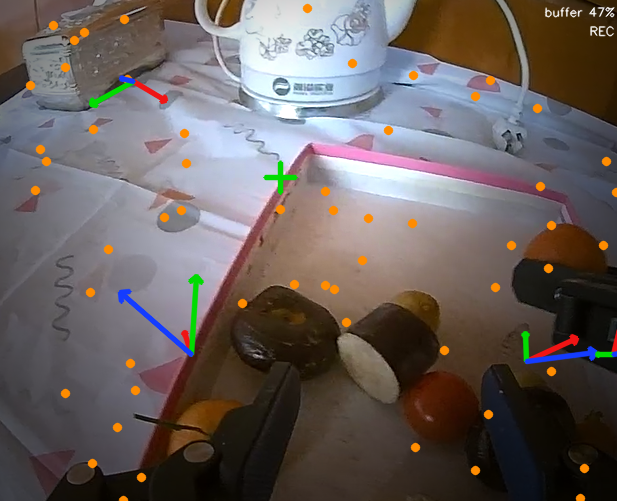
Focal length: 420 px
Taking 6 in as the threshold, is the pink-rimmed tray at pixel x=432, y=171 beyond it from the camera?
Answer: yes
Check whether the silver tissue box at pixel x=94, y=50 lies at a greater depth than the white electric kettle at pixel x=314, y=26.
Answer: yes
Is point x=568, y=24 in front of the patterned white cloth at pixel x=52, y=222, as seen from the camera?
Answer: no
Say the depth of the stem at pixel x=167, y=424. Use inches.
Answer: 5.2
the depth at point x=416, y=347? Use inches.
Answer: 6.2
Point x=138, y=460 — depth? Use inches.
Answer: 6.0
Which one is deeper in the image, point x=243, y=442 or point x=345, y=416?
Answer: point x=345, y=416
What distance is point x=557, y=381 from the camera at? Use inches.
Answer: 6.8
